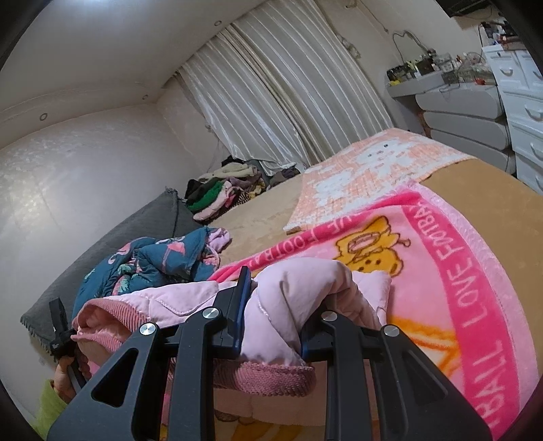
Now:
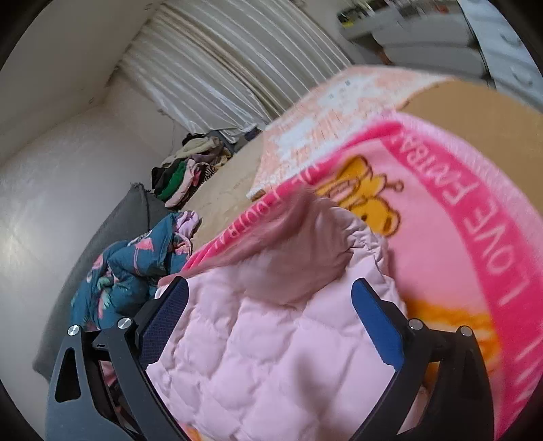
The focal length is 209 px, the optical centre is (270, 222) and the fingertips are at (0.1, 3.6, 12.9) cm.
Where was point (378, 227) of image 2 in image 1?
[387, 269]
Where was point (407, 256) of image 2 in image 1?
[403, 290]
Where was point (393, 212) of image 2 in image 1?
[399, 260]
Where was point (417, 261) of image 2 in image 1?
[410, 294]
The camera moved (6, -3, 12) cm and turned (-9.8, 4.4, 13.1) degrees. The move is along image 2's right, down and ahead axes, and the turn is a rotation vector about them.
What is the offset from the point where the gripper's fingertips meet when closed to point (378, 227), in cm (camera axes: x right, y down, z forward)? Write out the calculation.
Match in image 1: (387, 269)
Lens distortion: too large to triangulate
Depth by eye ≈ 28.5 cm
Right of the camera ≈ 16.4 cm
Down from the camera ≈ 0.6 cm
Offset = (right, down, depth) − fingertips = (16.4, 0.6, 28.5) − (0.1, 3.6, 12.9) = (16.3, -3.0, 15.6) cm
Would closing now pinch that exact spot? no
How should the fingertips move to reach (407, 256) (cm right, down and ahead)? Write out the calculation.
Match in image 1: (403, 290)
Lens distortion: too large to triangulate
Depth by eye ≈ 22.3 cm
Right of the camera ≈ 17.5 cm
Down from the camera ≈ 4.3 cm
Offset = (right, down, depth) − fingertips = (17.5, 4.3, 22.3) − (0.1, 3.6, 12.9) = (17.4, 0.7, 9.4) cm
Would closing now pinch that exact spot? no
